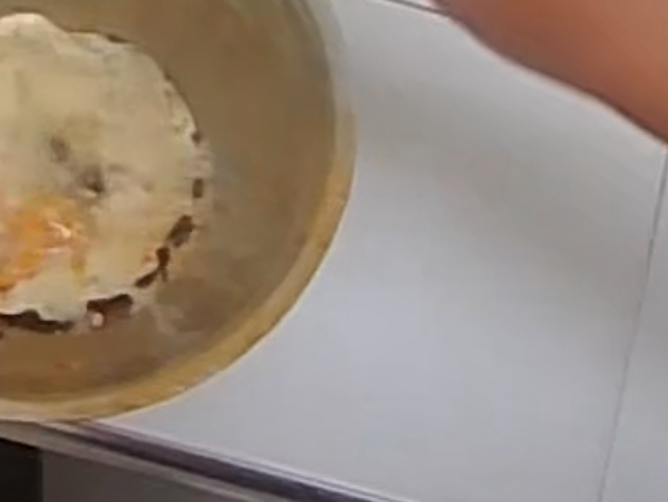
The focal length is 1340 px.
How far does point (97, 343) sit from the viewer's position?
49.4cm

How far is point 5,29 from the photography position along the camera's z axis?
0.51 meters

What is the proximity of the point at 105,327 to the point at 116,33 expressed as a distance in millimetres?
118

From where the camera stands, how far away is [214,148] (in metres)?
0.52

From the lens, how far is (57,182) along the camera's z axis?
0.51 metres

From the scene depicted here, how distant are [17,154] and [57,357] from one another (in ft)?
0.27

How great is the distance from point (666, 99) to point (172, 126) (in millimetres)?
265

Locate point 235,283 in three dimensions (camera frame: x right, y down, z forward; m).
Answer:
(-0.035, 0.012, 0.479)

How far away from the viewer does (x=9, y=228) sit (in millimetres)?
504

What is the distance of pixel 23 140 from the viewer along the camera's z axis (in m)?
0.51

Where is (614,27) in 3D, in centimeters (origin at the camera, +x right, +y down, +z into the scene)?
(5.6, -4.5, 28.2)

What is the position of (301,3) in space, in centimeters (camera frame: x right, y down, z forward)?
(-1.1, -8.3, 45.3)

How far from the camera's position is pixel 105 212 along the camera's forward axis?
51.2 centimetres

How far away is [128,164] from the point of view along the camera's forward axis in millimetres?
515

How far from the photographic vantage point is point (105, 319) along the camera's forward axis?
1.652ft

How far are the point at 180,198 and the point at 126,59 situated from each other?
2.30 inches
